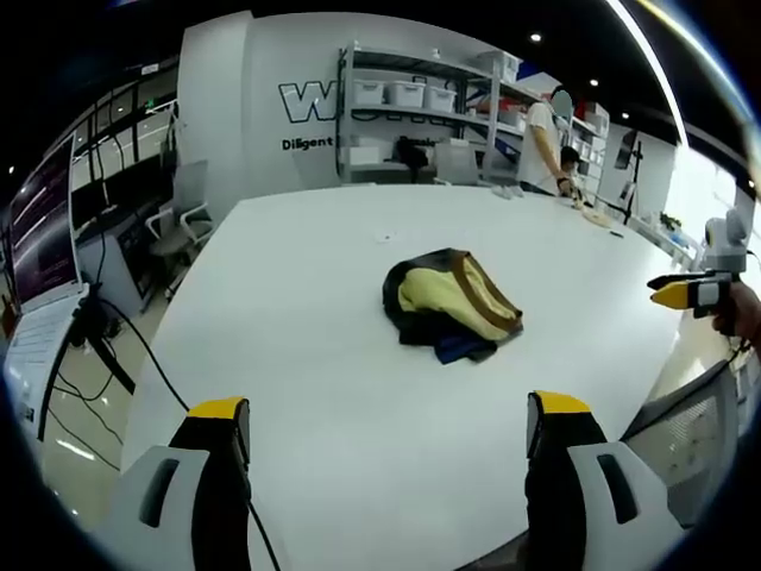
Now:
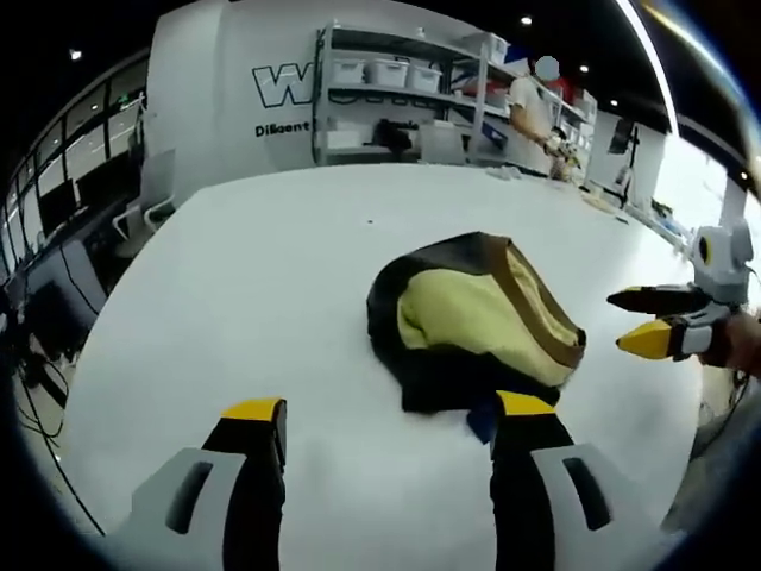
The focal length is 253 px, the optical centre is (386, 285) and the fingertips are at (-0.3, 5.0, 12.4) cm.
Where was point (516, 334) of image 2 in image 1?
[463, 305]
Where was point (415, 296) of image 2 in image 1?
[408, 283]
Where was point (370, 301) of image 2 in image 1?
[385, 286]
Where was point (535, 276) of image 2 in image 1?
[483, 274]
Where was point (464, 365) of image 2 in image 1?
[435, 320]
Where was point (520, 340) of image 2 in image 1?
[465, 309]
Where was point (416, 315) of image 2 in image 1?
[408, 293]
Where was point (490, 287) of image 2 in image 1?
[449, 278]
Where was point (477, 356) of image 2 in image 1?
[440, 314]
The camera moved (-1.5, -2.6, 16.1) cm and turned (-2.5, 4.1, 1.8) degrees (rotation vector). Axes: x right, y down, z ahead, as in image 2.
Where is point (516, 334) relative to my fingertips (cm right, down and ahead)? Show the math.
In image 1: (463, 305)
Lens distortion: too large to triangulate
Depth by eye ≈ 15.1 cm
Right of the camera ≈ 8.7 cm
Down from the camera ≈ 3.3 cm
From the fingertips = (right, down, depth) − fingertips = (8.7, 3.3, 15.1) − (-0.3, 5.0, 12.4) = (9.0, -1.7, 2.7) cm
Between the fingers? no
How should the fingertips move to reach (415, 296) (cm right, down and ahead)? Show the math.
In image 1: (408, 283)
Lens distortion: small
Without the rotation = (408, 283) rotated by (2.5, -4.1, -1.8) degrees = (390, 272)
Parallax in x = 390 − 415 = -25 px
Pixels from centre = 390 − 386 = 4 px
Depth = (focal length × move right − pixels from centre × move ahead) / parallax = (253 × (-1.5) − 4 × 16.1) / (-25) = (-379.5 − 64.4) / (-25) = -443.9 / (-25) = 17.8 cm
Right of the camera = (x − centre x) × depth / focal length = (415 − 386) × 17.8 / 253 = 2.0 cm
Down from the camera = (y − centre y) × depth / focal length = (296 − 285) × 17.8 / 253 = 0.8 cm
From the fingertips = (right, down, depth) − fingertips = (2.0, 0.8, 17.8) − (-0.3, 5.0, 12.4) = (2.3, -4.2, 5.4) cm
Between the fingers? no
